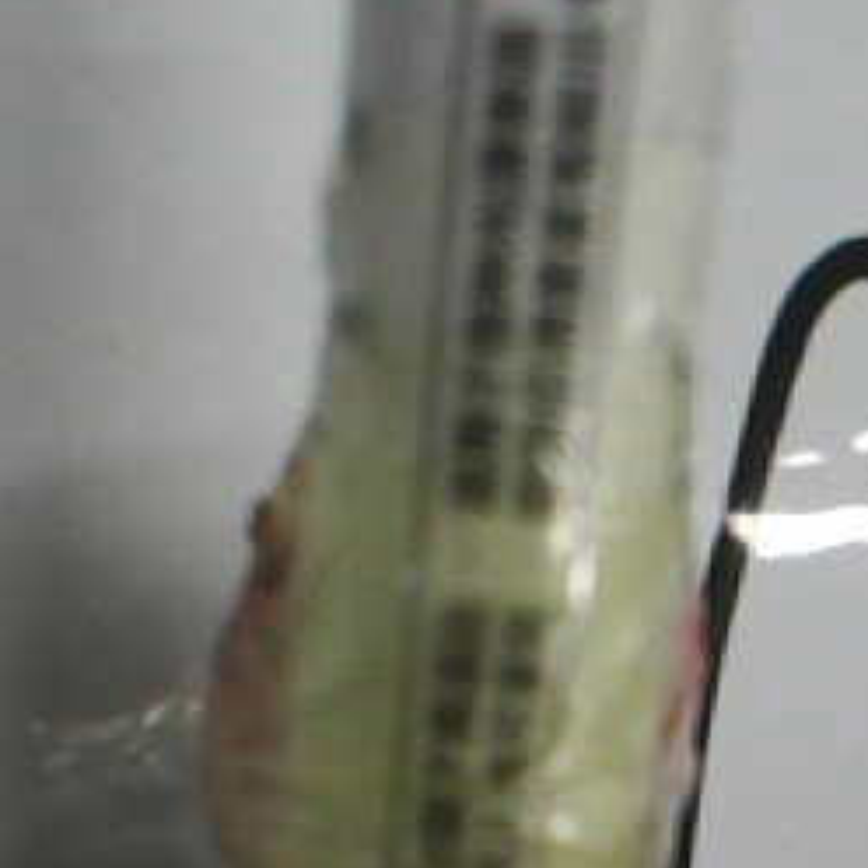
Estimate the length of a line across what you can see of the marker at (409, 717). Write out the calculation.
Actual size ≈ 2.0 cm
Opposite edges: (204, 702), (682, 737)
Apparent size = sqrt((682 - 204)^2 + (737 - 702)^2) = 479 px
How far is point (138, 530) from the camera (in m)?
0.112
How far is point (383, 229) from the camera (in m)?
0.060
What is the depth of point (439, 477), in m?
0.060
